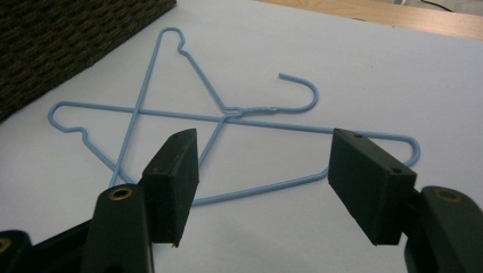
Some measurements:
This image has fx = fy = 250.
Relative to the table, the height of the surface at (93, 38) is 1.1 in.
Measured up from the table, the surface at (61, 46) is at 1.6 in.
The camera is 7.6 in above the table.
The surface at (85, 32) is 1.5 in above the table.
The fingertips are 3.9 in off the table.
